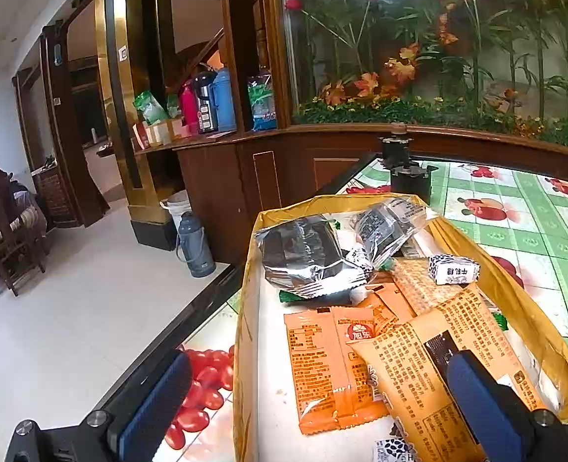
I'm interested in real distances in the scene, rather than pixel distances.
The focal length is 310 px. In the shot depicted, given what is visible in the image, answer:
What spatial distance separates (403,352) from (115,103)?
2.304 metres

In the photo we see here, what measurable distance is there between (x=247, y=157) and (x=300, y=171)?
0.883ft

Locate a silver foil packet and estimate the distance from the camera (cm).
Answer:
(303,257), 22.4 cm

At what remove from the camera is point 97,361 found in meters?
1.212

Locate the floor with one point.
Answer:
(51,326)

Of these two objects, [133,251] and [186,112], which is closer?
[186,112]

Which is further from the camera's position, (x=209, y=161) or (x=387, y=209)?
(x=209, y=161)

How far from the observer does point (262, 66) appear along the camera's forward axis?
4.825 ft

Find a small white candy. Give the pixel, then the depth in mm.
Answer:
(454, 270), 180 mm

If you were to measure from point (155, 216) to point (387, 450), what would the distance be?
2184 millimetres

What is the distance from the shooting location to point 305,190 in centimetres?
153.9

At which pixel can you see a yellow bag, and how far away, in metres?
[566,366], 0.102 metres

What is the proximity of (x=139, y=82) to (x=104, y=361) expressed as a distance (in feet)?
5.477

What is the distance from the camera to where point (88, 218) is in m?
3.071

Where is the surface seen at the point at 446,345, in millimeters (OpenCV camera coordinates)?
(77, 54, 124)

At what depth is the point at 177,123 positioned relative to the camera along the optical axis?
1806 millimetres

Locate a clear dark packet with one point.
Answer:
(387, 222)

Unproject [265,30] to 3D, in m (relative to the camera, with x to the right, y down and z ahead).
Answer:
(-0.125, -1.017, 1.301)

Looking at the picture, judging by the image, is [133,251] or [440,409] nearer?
[440,409]

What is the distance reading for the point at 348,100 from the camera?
1.283 meters

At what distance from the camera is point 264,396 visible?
173mm

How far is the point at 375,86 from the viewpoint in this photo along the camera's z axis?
3.920ft
